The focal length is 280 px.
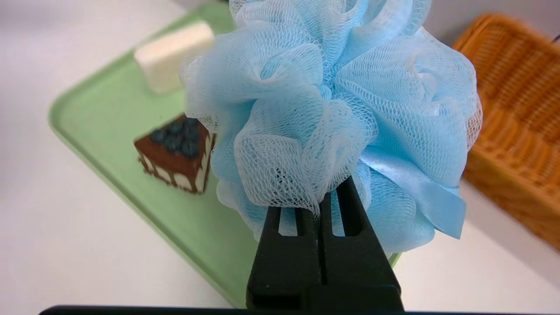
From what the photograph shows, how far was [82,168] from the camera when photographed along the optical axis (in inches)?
11.38

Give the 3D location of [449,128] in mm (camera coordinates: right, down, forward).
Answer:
(58, -11, 97)

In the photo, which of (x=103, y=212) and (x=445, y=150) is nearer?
(x=445, y=150)

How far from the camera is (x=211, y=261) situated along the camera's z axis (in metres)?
0.267

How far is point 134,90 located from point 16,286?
21.6 centimetres

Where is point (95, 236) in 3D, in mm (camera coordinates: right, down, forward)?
(-176, 73, 264)

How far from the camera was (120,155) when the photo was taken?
0.297 metres

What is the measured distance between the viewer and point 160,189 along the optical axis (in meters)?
0.288

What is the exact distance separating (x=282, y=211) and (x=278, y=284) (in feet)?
0.095

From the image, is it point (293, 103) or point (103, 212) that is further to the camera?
point (103, 212)

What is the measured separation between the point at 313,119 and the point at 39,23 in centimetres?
44.3

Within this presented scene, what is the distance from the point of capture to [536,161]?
1.153 ft

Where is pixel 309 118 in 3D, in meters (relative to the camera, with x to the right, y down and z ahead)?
(0.008, -0.012, 0.087)

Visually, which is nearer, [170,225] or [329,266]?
[329,266]

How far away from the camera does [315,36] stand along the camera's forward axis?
0.100m

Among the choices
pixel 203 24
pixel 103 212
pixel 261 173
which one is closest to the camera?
pixel 261 173

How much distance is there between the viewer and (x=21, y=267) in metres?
0.248

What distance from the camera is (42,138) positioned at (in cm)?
29.6

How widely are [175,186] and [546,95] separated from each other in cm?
44.9

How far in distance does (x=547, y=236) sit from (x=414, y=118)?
0.339 meters

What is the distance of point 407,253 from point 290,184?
0.261 m

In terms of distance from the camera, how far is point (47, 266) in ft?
0.821

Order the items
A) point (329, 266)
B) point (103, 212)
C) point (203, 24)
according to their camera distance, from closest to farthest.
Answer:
point (329, 266)
point (103, 212)
point (203, 24)
